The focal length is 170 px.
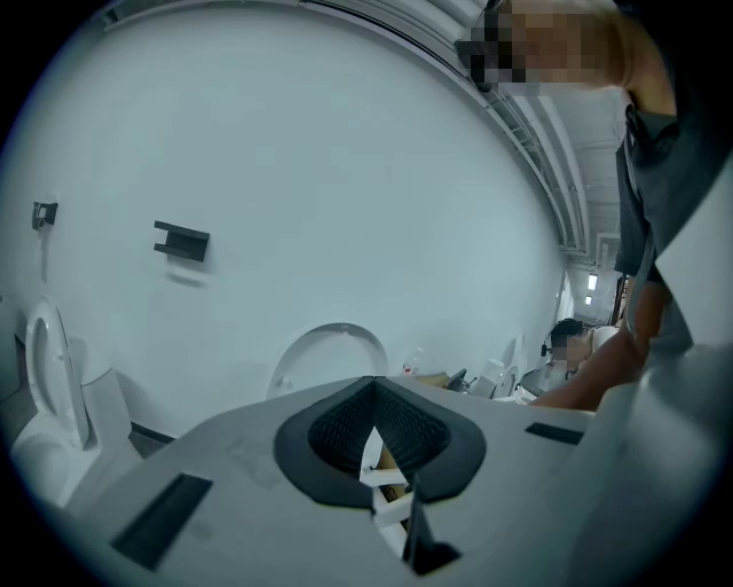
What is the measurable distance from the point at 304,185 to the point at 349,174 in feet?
0.567

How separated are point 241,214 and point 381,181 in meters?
0.523

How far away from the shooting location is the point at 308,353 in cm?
40.1

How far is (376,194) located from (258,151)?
0.451 meters

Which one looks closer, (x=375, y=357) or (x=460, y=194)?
(x=375, y=357)

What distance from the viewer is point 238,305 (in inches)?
19.83

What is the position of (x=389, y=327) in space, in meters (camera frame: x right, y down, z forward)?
(0.094, 0.152, 0.736)

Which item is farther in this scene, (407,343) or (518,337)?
(518,337)

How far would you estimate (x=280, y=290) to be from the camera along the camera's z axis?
549mm

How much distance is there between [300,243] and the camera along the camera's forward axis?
1.797 ft

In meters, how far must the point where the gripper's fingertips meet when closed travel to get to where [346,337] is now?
0.355

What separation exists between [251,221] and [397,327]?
69.4 cm

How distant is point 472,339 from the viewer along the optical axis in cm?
101.0

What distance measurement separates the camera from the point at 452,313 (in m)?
0.884

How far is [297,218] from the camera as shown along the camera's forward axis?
528 mm

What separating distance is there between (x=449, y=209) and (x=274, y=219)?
30.56 inches

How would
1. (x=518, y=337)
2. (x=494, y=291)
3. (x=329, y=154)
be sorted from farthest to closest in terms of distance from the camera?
(x=518, y=337) > (x=494, y=291) > (x=329, y=154)

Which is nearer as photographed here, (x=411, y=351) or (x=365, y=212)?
(x=365, y=212)

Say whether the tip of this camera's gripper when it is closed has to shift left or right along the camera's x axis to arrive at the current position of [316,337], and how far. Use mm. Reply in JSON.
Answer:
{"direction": "left", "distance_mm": 135}

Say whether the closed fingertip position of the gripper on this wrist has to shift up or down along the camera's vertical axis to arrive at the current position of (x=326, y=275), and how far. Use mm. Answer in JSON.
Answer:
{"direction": "up", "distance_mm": 111}

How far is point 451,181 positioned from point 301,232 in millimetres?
774

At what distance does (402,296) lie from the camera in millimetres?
734

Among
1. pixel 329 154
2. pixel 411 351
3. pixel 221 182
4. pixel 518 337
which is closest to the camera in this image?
pixel 221 182

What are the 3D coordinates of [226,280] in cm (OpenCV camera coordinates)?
(-46.6, -3.9, 47.5)

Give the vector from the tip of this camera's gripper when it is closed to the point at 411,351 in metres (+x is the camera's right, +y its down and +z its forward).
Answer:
(0.196, 0.225, 0.665)

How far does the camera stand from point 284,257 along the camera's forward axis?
536 mm

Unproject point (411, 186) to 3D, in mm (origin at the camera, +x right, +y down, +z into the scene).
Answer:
(187, -455, 666)
